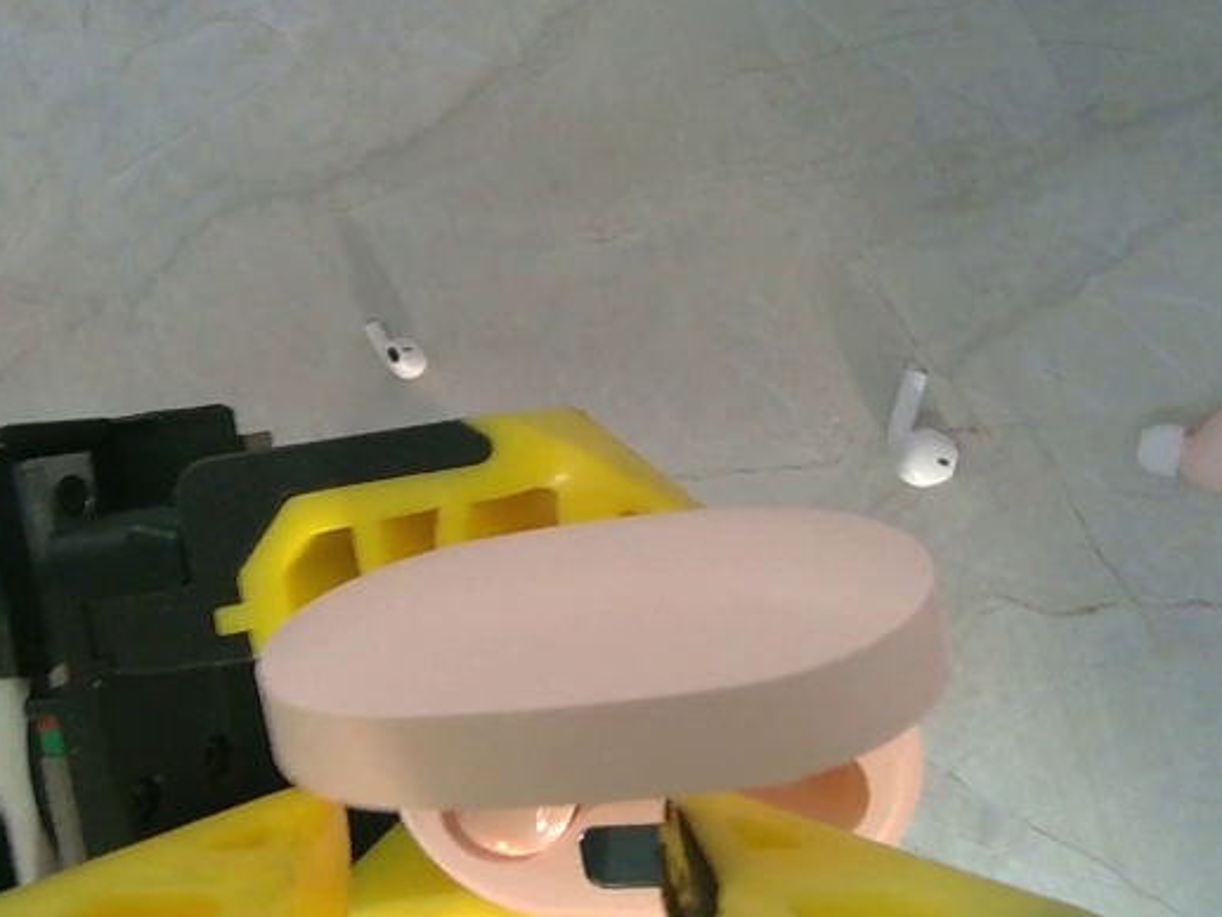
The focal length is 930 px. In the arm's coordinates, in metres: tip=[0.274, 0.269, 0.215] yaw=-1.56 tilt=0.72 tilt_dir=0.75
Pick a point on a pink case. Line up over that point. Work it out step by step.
Pink case: at (592, 648)
Spot straight below the gripper: (560, 802)
Gap right in the image: about 0.017 m
Gap up in the image: about 0.022 m
Image right, in the arm's axes = (cos(yaw), sin(yaw)) = (cos(-1.56), sin(-1.56)) = (0.011, -1.000)
Image up, in the arm's axes = (-sin(yaw), cos(yaw)) = (1.000, 0.011)
Move = gap right * image right + gap up * image up = 0.017 * (0.011, -1.000) + 0.022 * (1.000, 0.011) = (0.022, -0.017) m
New position = tip + move = (0.274, 0.269) + (0.022, -0.017) = (0.296, 0.252) m
Length of the move = sqrt(0.022^2 + (-0.017)^2) = 0.028 m
Lined up already (within 0.02 m)? 0.028 >= 0.02, so no
